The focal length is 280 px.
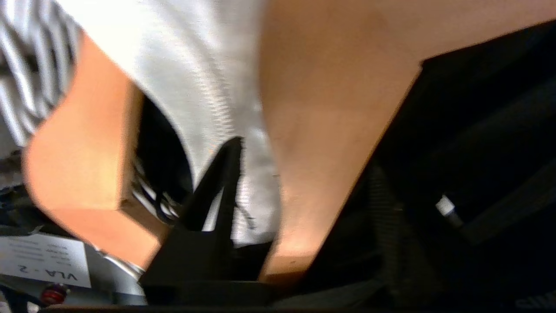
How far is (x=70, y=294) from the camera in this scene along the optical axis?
38.8 cm

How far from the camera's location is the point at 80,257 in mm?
333

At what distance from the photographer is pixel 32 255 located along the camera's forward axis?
331 millimetres

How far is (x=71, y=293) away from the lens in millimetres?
386

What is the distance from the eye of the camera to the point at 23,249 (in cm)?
32.6

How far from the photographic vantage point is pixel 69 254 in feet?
1.078

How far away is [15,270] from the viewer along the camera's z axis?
0.353 meters
